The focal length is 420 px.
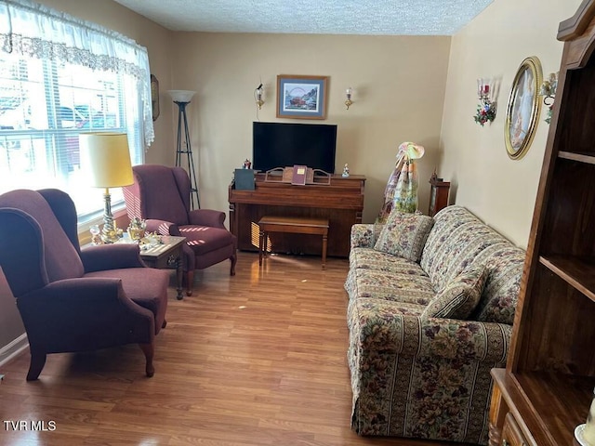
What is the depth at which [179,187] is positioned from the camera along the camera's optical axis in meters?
4.06

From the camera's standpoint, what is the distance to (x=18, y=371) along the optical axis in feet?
7.81

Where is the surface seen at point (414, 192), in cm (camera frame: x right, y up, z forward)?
(116, 30, 414)

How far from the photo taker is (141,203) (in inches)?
143

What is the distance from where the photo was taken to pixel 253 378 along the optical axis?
7.88 feet

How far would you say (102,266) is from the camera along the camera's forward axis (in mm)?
2732

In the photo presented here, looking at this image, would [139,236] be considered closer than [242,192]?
Yes

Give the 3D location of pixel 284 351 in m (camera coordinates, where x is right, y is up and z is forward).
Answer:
(-0.08, -0.83, 2.69)

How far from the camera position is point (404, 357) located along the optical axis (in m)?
1.88

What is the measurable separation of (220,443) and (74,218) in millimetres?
1655

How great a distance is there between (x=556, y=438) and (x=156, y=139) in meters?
4.41

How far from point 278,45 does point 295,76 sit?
38cm

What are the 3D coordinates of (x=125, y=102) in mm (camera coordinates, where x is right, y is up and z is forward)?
(-1611, 1125, 3902)

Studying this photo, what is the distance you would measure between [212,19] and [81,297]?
3062mm

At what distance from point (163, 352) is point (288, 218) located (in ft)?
7.01

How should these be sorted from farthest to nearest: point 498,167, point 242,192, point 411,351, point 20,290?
1. point 242,192
2. point 498,167
3. point 20,290
4. point 411,351

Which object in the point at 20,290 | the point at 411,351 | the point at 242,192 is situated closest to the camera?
the point at 411,351

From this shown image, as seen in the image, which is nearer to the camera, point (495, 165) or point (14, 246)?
point (14, 246)

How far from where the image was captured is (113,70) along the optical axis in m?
3.45

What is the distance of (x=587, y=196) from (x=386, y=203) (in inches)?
127

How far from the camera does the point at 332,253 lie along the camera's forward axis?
15.3ft

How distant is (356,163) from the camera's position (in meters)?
4.80

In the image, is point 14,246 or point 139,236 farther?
point 139,236
